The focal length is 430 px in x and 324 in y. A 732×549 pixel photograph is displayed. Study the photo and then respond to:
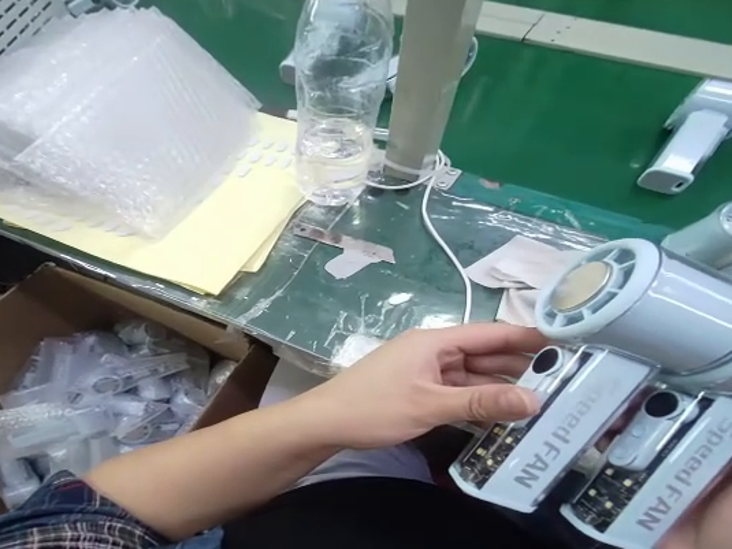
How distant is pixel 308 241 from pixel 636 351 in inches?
11.24

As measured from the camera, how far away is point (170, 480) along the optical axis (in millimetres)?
210

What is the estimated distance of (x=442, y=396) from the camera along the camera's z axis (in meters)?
0.184

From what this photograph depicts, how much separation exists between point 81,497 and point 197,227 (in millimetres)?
301

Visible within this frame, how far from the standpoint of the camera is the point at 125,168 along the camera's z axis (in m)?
0.384

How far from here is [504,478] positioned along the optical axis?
173mm

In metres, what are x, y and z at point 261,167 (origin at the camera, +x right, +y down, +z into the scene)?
(-0.105, -0.132, 0.450)

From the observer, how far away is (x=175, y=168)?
41.8 centimetres

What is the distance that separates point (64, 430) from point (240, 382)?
1.354 feet

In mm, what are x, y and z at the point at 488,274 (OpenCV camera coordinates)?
(101, 4, 384)

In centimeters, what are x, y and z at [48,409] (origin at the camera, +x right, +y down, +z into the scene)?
(-57.6, 31.4, 66.8)

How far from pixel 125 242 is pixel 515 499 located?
15.52 inches

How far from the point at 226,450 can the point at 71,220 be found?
13.03 inches

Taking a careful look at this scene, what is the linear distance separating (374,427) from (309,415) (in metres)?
0.034

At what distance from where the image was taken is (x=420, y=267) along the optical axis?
15.28 inches

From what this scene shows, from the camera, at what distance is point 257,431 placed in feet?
0.673

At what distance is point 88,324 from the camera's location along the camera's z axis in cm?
82.2

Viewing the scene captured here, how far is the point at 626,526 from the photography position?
0.573 feet
